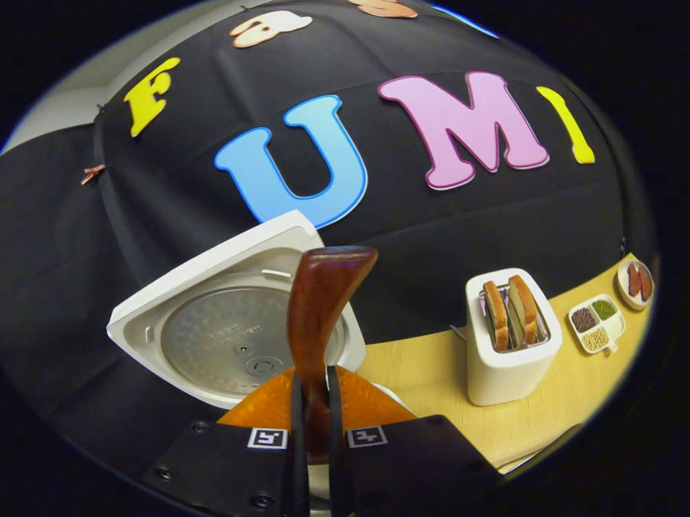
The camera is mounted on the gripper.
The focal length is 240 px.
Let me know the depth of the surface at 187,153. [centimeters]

I'd estimate 39.7 centimeters.

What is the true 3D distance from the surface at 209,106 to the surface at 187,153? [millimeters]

Looks like 146 millimeters.

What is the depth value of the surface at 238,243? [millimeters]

154 millimeters.

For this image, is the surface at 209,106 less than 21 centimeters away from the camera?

No

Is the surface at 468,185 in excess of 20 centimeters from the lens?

Yes

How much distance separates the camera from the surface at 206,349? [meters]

Roughly 0.181 meters from the viewpoint.

